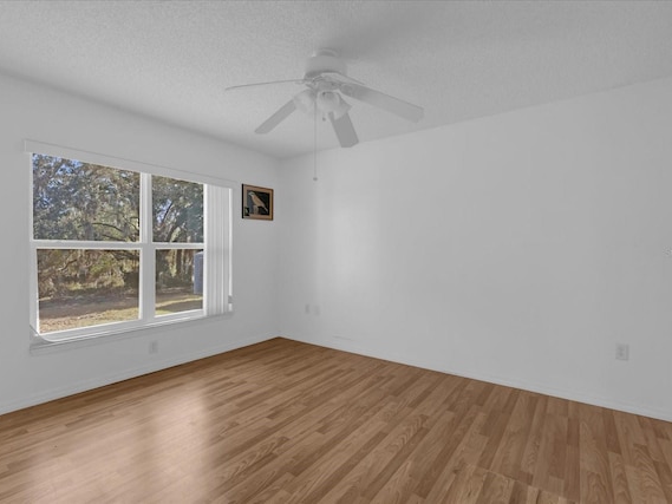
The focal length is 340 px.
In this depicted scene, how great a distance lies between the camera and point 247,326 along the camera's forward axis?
14.5 feet

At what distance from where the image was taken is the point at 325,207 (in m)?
4.43

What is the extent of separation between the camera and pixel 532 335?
3.07 m

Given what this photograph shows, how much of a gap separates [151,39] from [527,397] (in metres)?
3.80

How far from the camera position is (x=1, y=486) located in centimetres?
174

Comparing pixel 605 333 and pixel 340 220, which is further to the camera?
pixel 340 220

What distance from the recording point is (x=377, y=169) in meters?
3.98

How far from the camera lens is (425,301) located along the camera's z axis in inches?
144

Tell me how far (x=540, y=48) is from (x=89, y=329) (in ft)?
13.4

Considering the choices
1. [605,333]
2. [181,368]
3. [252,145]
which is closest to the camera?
[605,333]

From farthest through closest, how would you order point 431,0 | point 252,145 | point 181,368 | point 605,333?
1. point 252,145
2. point 181,368
3. point 605,333
4. point 431,0

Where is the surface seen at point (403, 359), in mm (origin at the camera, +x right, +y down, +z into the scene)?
(738, 1179, 3791)

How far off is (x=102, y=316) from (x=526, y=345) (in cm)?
387

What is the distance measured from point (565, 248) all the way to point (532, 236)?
265 millimetres

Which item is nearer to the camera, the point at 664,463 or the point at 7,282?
the point at 664,463

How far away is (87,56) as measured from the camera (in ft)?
7.33

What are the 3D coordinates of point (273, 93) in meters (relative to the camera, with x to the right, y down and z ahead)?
(-0.50, -1.27, 2.76)

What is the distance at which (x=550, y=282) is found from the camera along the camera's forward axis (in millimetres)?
2980

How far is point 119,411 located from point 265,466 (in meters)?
1.39

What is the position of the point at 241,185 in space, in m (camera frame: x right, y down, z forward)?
(-1.19, -0.83, 4.32)

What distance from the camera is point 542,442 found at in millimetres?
2238

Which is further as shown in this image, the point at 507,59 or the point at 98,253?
the point at 98,253

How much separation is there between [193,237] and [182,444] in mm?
2328
